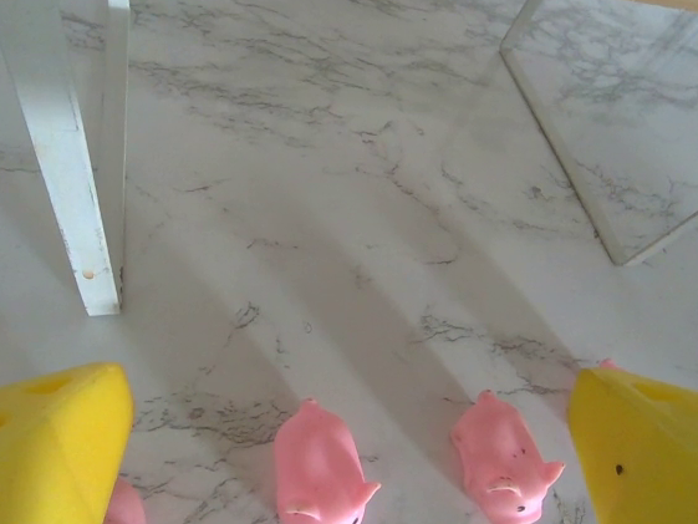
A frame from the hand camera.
Q: Where is the pink pig at <509, 478> relative to my fingertips, in my own frame?
a) 5.8 cm right, 9.0 cm down, 4.4 cm forward
b) 5.8 cm right, 9.0 cm up, 4.4 cm forward
c) 5.8 cm left, 9.0 cm down, 4.4 cm forward
d) 5.8 cm left, 9.0 cm up, 4.4 cm forward
A: a
